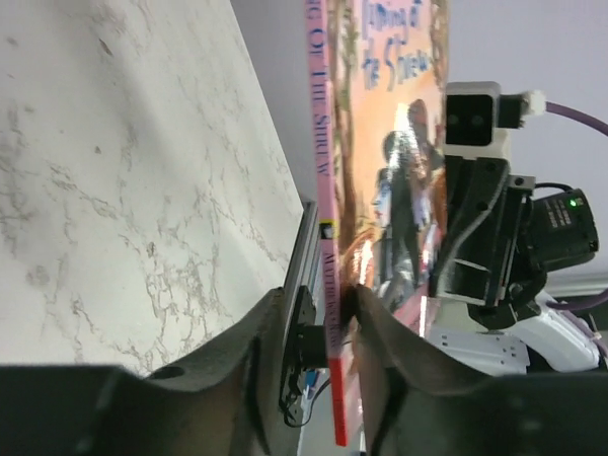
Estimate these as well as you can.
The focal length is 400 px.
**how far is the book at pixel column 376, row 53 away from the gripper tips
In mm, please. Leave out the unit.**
89

